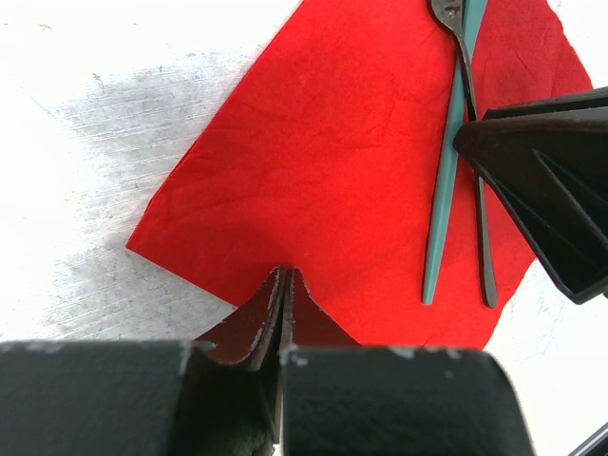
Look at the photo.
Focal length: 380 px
### Between point (62, 94) and the paper napkin at pixel (332, 171), how far is it (centimeters)? Just the number.
9.4

### Please tell me whether the paper napkin at pixel (332, 171) or the teal knife at pixel (446, 171) is farther from the camera.
teal knife

### Work out how far point (22, 81) is from the camera's viewpoint. Measure in centimeters. Just the number.
10.1

### Figure out whether the dark grey fork at pixel (484, 238) or point (239, 108) is nearer the camera.
point (239, 108)

### Say the depth of point (420, 241). Measure in centimeters. Just the number.
18.2

### Would you say point (200, 228) is behind point (478, 166), depth-wise, from the camera's view?
Nope.

### Give the range difference of point (131, 297) relative to point (62, 94). Measure in centimeters. Just the number.
2.3

